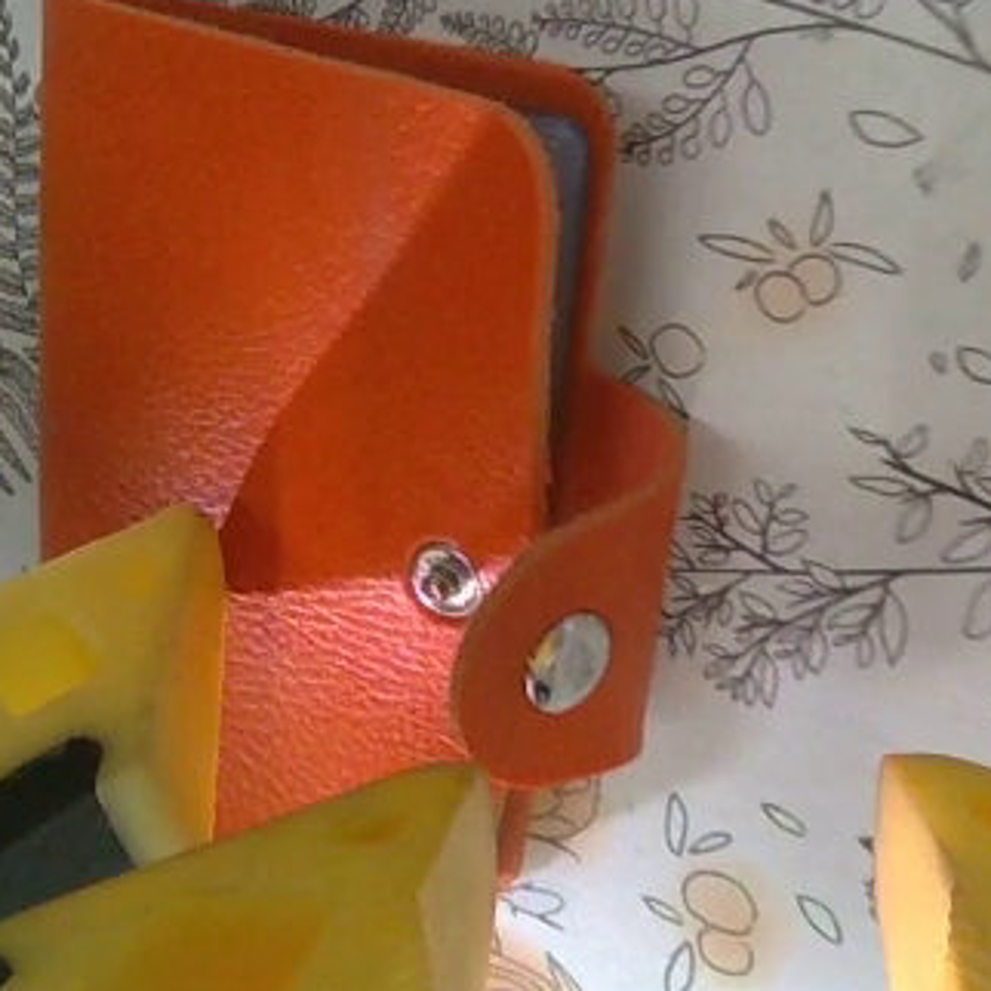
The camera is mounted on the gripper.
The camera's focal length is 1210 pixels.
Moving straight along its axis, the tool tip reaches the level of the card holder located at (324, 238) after 41 mm.
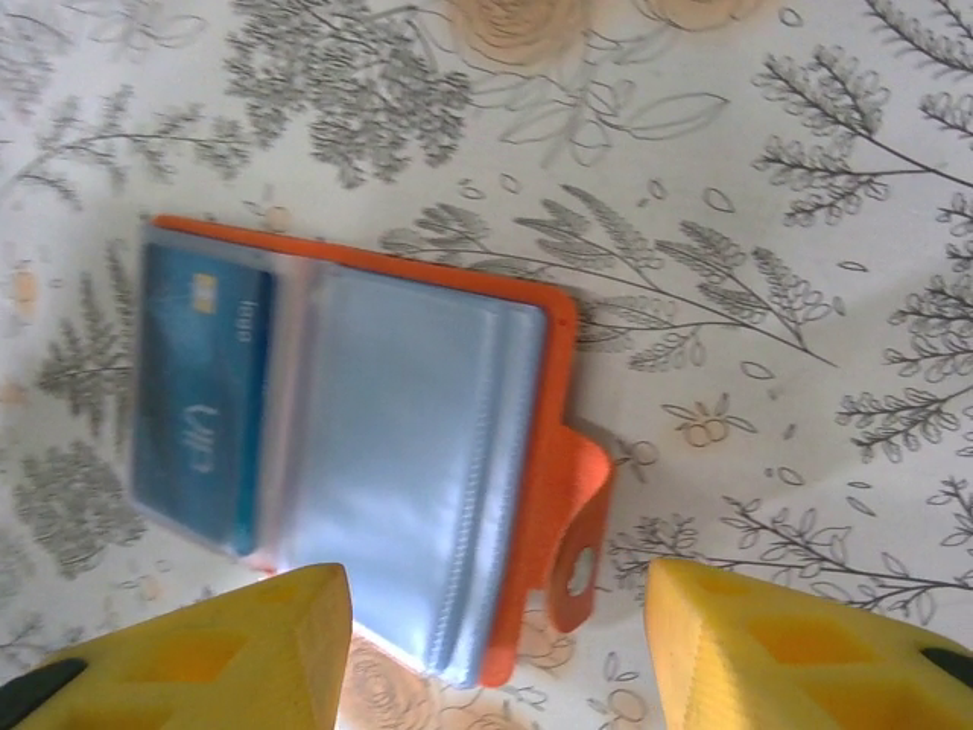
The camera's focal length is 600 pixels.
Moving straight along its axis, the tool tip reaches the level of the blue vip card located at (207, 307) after 93 mm.
